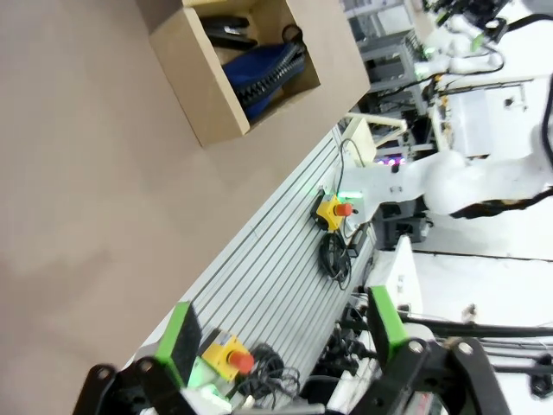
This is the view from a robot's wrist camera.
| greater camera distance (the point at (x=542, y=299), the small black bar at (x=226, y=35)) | point at (x=542, y=299) |
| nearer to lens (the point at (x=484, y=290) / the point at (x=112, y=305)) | point at (x=112, y=305) |
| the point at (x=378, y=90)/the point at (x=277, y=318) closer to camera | point at (x=277, y=318) |
